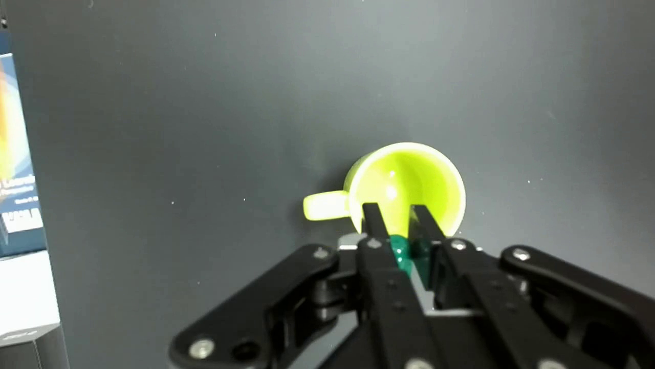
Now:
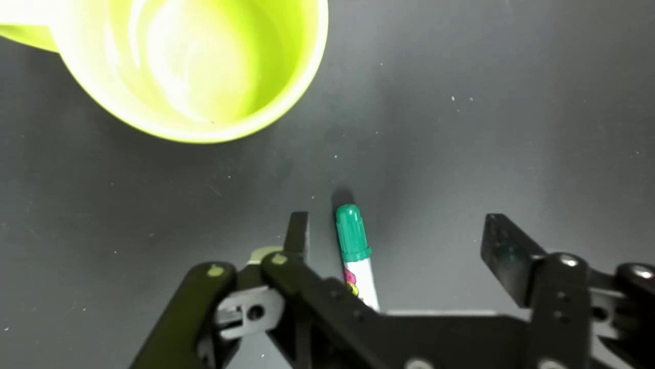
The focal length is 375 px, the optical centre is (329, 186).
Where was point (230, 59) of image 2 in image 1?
[392, 191]
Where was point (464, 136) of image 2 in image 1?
[544, 204]
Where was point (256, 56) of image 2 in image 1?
[405, 186]
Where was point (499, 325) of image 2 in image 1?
on the gripper
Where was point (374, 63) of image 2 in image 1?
[475, 173]
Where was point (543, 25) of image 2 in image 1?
[583, 122]
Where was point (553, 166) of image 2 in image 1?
[615, 210]
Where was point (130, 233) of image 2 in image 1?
hidden
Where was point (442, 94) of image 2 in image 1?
[522, 181]
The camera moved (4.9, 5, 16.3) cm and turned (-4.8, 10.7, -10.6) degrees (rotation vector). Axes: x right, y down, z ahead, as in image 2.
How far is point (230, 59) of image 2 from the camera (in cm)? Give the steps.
Same point in image 1: (392, 191)
Lens distortion: small
Without the rotation = (392, 191) rotated by (4.8, -10.7, 10.6) degrees = (323, 165)
Parallax in y = 165 - 59 = 106 px
Pixels from centre = 165 - 186 = -21 px
Depth = (focal length × move down - pixels from centre × move ahead) / parallax = (375 × 5 - (-21) × 16.3) / 106 = (1875 - (-342.3)) / 106 = 2217.3 / 106 = 20.9 cm
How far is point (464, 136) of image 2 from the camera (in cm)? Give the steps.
Same point in image 1: (544, 204)
Lens distortion: small
Without the rotation = (544, 204) rotated by (4.8, -10.7, 10.6) degrees = (455, 202)
Parallax in y = 202 - 136 = 66 px
Pixels from centre = 202 - 186 = 16 px
Depth = (focal length × move down - pixels from centre × move ahead) / parallax = (375 × 5 - 16 × 16.3) / 66 = (1875 - 260.8) / 66 = 1614.2 / 66 = 24.5 cm
